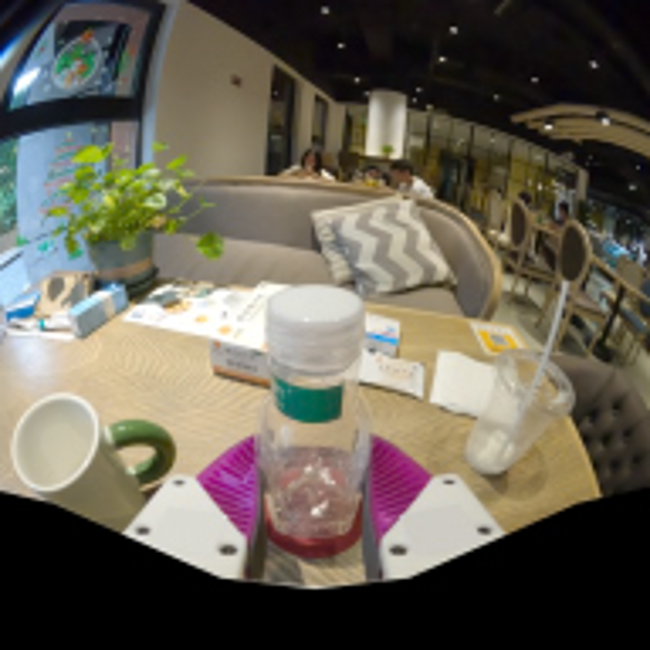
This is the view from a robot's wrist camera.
Q: Ranking the spot at [462, 428] and the spot at [336, 154] by distance from the camera, which comes out farther?
A: the spot at [336, 154]
Q: Figure out the depth difference between the spot at [218, 154] and the closer spot at [465, 495]
(in millimetres) Roughly is fine.
A: about 2068 mm
Q: How far is the spot at [286, 160] from where the picture was taken (millimetres)? Roughly is fine.
A: about 4022 mm
Q: Which is closer to where the photo was taken from, the spot at [76, 343] or the spot at [106, 512]?
A: the spot at [106, 512]
Q: Distance from the spot at [336, 154] to the spot at [218, 154] (millimetres)? Roughly is fine.
A: about 3721 mm
Q: Tell me the distance between the spot at [106, 512] and the spot at [462, 428]. (in millimetres) Roughly is fine.
A: about 341 mm
